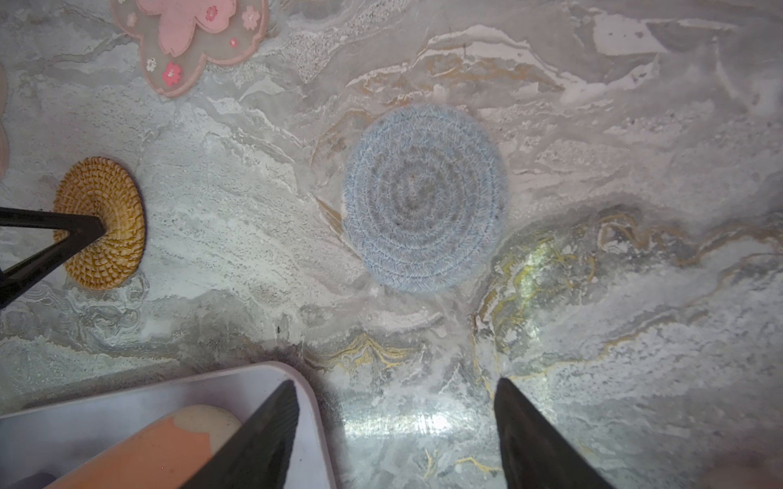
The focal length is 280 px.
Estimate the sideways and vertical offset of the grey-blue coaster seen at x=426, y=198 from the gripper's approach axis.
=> Right 2.0 centimetres, then up 3.2 centimetres.
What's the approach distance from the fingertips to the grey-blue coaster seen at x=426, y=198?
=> 10.4 centimetres.
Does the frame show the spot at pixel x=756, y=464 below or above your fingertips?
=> Below.
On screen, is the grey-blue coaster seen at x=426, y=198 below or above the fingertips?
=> Above.
